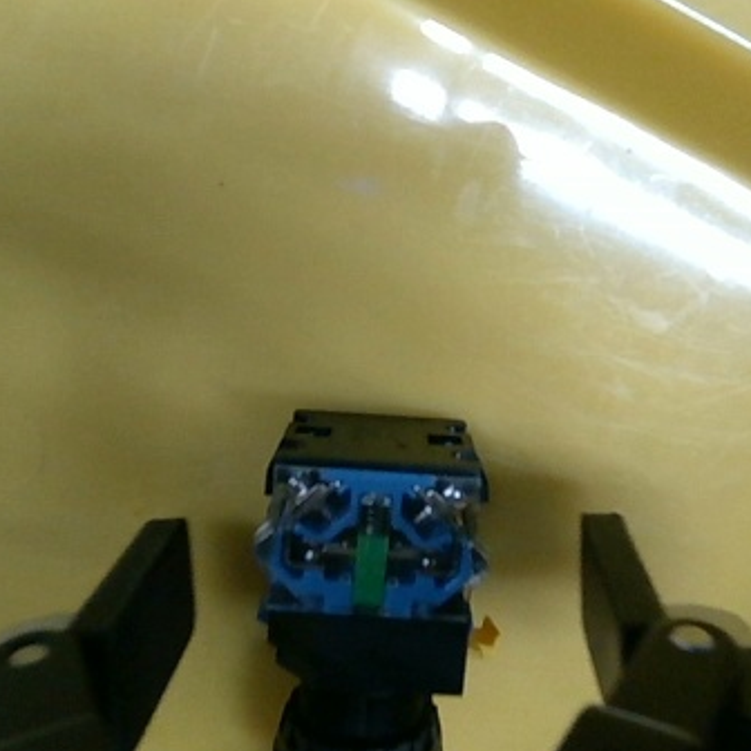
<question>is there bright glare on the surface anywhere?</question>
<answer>Yes, near the top right.</answer>
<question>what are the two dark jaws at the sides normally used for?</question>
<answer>Gripping and picking things up.</answer>
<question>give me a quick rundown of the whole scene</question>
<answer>A small black and blue electrical-looking part with a green strip on its face sits on a shiny yellow surface. Dark gripper fingers are visible at the lower left and right, one on each side of the part. Strong light reflects off the surface toward the upper right, and there are some scratches there too.</answer>
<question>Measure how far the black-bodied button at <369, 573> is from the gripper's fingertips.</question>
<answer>1.2 inches</answer>
